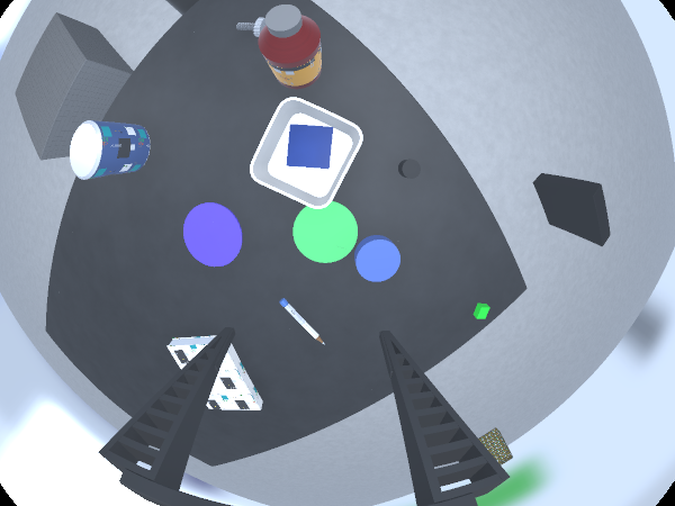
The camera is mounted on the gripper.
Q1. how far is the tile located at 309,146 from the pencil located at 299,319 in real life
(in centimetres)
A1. 24.9 cm

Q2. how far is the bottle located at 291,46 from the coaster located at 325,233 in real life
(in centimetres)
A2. 23.0 cm

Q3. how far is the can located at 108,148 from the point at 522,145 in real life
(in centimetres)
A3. 172.8 cm

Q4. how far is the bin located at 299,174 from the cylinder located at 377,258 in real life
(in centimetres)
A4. 14.8 cm

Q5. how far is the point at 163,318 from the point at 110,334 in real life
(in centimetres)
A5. 20.8 cm

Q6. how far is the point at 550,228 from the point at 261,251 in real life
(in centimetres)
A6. 185.7 cm

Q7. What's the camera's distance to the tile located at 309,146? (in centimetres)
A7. 29.6 cm

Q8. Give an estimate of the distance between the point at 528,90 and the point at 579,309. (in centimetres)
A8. 203.1 cm

